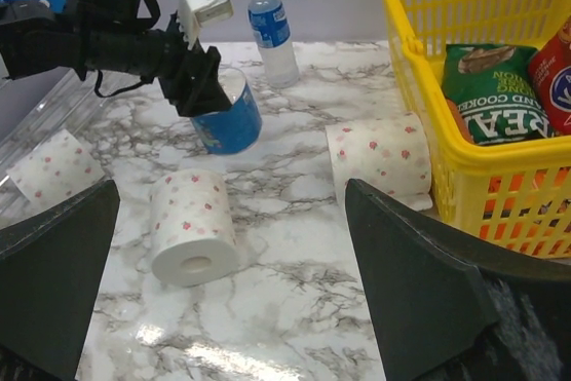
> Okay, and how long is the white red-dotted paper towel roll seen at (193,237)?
0.149 m
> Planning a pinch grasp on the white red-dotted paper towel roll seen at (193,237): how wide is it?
0.101 m
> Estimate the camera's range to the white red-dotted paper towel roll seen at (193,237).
0.469 m
